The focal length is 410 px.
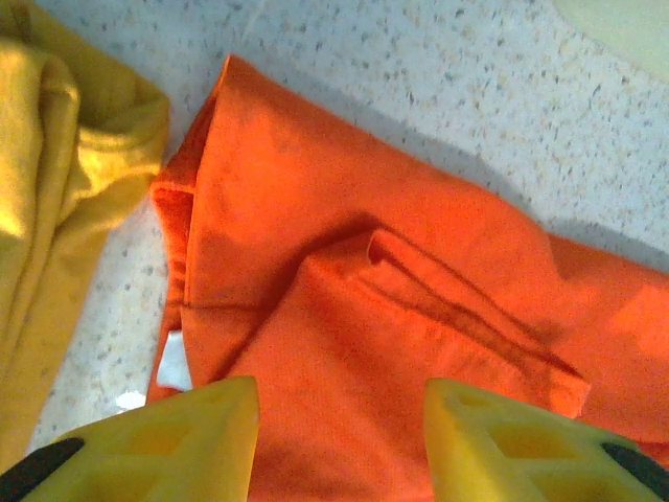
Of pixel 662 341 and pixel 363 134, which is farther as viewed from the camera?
pixel 662 341

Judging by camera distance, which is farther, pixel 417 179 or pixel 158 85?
pixel 417 179

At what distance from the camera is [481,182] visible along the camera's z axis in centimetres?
19.0

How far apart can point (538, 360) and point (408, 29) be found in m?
0.170

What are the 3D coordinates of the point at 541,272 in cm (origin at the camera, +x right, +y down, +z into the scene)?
(10.0, 1.1, 19.6)

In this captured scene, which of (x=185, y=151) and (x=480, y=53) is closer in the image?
(x=185, y=151)

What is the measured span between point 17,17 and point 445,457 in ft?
0.498

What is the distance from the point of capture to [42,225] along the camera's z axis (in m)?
0.119

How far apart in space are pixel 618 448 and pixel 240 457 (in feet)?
0.213

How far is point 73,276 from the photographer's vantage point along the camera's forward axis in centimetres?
13.5

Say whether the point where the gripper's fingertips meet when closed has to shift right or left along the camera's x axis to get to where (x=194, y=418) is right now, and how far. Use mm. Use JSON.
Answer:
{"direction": "left", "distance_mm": 26}

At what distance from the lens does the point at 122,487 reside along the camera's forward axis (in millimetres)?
60

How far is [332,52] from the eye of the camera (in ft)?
0.507

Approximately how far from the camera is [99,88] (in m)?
0.120

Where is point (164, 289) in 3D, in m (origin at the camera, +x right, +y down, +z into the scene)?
(-0.065, 0.015, 0.156)

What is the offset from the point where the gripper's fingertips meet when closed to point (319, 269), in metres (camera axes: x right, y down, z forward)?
(-0.007, -0.027, 0.069)

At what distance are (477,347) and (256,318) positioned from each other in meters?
0.106

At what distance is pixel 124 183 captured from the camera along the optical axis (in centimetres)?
13.1

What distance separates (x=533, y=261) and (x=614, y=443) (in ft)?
0.467

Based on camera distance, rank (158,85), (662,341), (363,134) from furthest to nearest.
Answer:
(662,341), (363,134), (158,85)

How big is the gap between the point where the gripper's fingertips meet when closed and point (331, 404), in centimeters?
8.8

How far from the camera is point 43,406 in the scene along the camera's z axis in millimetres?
148

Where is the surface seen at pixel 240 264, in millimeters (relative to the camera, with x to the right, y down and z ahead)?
(-36, 5, 159)

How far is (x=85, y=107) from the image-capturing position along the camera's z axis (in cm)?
11.7

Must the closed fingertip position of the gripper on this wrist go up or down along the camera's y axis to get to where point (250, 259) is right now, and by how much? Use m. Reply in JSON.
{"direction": "up", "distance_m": 0.031}

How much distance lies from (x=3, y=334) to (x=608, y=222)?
0.275 meters

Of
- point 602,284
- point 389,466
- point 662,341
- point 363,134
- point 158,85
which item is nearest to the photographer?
point 158,85
